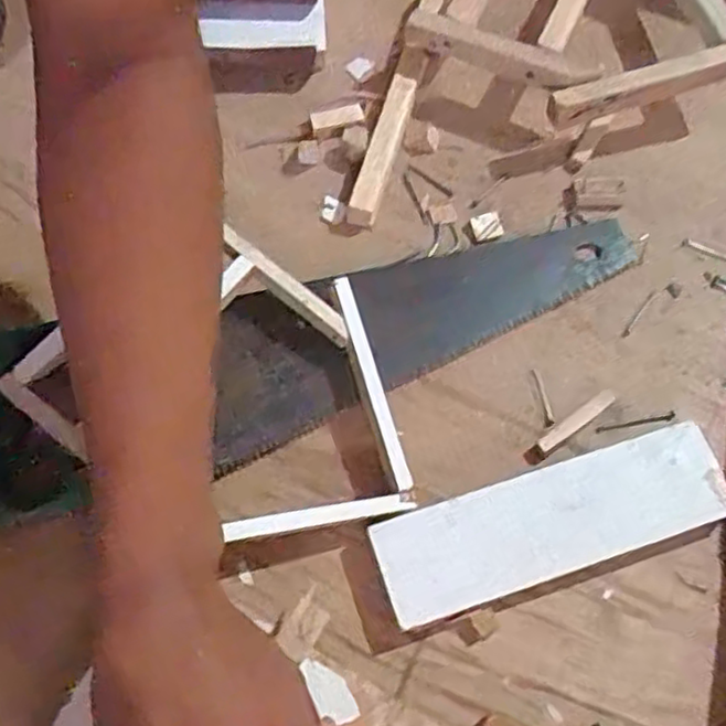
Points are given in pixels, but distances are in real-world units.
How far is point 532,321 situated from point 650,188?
0.498ft

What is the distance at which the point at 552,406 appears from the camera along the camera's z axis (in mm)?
472

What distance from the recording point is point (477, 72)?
0.572 meters

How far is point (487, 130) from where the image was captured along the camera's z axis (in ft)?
1.870

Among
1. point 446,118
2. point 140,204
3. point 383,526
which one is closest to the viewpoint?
point 140,204

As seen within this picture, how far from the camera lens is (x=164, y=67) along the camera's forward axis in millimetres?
338

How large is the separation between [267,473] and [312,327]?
0.092 m

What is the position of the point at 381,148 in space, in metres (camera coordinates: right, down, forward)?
(0.012, -0.144, 0.521)

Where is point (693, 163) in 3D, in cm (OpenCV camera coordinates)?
(24.5, -14.8, 57.8)

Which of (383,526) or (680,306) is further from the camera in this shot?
(680,306)

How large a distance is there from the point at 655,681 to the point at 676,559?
0.067 m

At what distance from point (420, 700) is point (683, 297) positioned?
301 mm

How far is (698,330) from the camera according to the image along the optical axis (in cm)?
50.2

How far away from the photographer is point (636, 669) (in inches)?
16.93

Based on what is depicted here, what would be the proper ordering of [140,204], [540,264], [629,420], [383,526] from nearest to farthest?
[140,204], [383,526], [629,420], [540,264]

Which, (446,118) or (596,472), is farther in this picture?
(446,118)

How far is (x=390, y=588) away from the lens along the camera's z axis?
1.327ft

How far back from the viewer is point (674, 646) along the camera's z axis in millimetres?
432

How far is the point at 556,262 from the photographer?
518mm

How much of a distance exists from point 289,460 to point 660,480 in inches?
8.48

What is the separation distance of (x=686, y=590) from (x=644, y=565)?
0.084 feet

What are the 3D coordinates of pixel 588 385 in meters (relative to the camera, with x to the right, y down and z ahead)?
(0.139, 0.014, 0.478)

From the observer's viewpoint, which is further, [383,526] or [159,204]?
[383,526]
